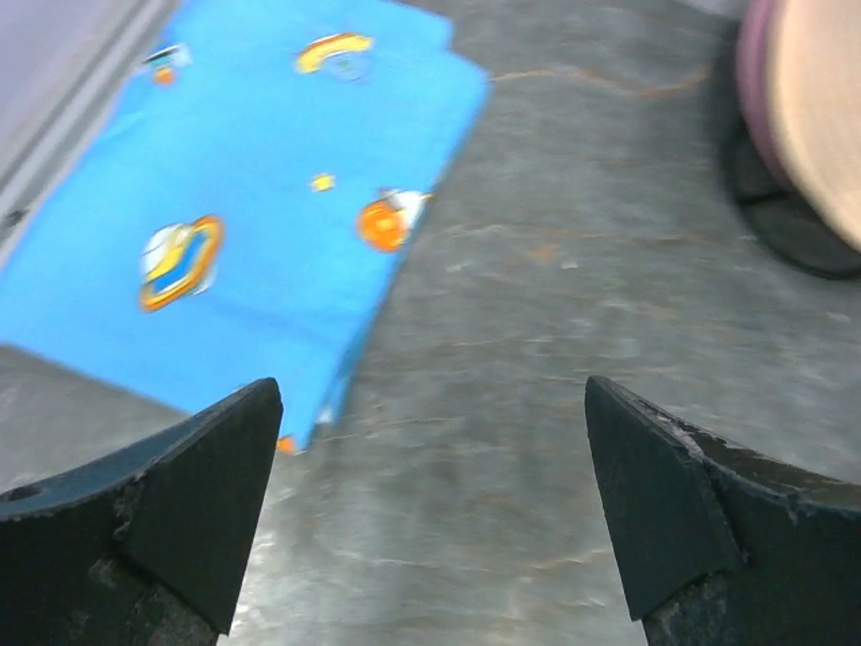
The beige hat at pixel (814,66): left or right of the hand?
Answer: right
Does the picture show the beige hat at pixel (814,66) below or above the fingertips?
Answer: Above.
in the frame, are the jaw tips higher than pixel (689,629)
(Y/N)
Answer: Y.
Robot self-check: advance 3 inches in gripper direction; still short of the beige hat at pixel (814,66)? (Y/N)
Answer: Y.
